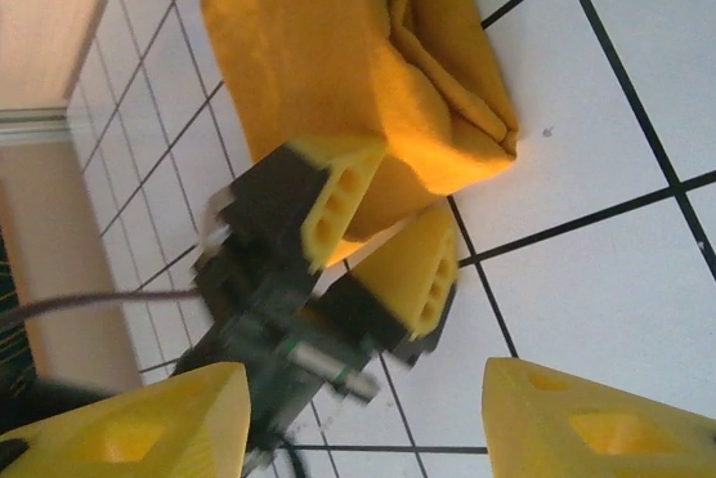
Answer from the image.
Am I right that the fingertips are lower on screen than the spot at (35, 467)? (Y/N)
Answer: N
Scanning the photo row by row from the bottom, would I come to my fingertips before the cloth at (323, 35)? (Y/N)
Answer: Y
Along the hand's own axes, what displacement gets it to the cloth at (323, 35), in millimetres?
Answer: left by 18 millimetres; up by 30 millimetres; forward by 206 millimetres
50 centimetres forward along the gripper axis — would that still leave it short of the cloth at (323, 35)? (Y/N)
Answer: N
